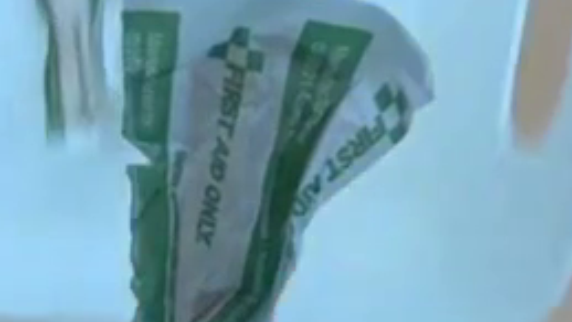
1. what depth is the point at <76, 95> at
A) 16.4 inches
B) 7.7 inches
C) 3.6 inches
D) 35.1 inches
B)
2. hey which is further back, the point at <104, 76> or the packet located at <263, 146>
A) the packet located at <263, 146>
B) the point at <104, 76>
B)
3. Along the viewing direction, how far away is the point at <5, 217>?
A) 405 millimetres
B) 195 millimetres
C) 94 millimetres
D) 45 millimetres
B)
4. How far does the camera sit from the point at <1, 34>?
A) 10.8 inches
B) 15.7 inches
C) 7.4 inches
C)
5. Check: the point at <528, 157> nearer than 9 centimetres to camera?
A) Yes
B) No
B)
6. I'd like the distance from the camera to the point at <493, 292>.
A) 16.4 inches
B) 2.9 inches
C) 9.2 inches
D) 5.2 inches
C)
